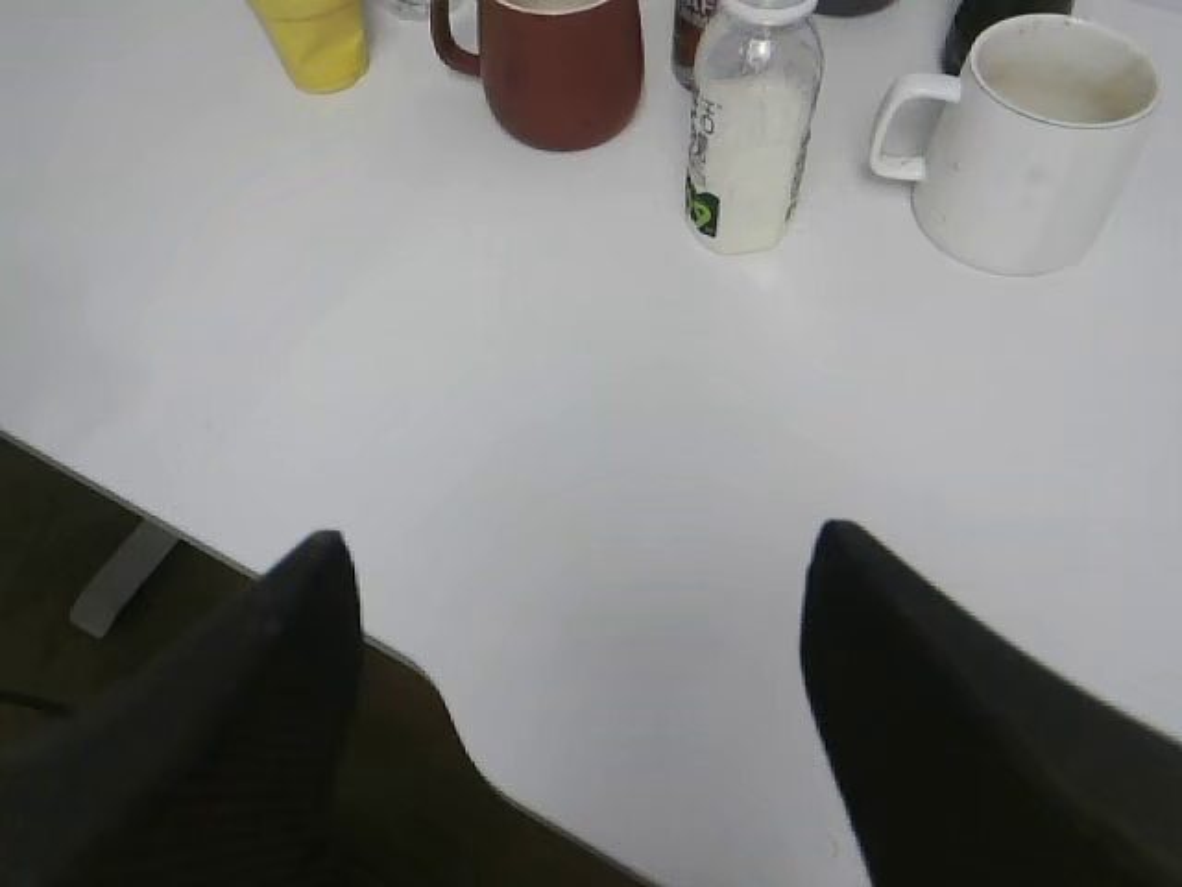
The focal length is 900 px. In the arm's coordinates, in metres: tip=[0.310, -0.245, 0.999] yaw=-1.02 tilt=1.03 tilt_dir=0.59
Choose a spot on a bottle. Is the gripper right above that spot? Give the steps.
Bottle: at (761, 63)
Where the gripper would land: (627, 862)
Gap right in the picture ≈ 0.072 m
Gap up in the picture ≈ 0.285 m
Picture right, in the arm's axes = (cos(yaw), sin(yaw)) = (cos(-1.02), sin(-1.02)) = (0.523, -0.852)
Picture up, in the arm's axes = (-sin(yaw), cos(yaw)) = (0.852, 0.523)
Move = gap right · picture right + gap up · picture up = 0.072 · (0.523, -0.852) + 0.285 · (0.852, 0.523) = (0.280, 0.088) m
Target = tip + move = (0.310, -0.245) + (0.280, 0.088) = (0.590, -0.157) m
Distance to move = √(0.280² + 0.088²) = 0.294 m
Lined up (within 0.02 m)? 0.294 ≥ 0.02, so no
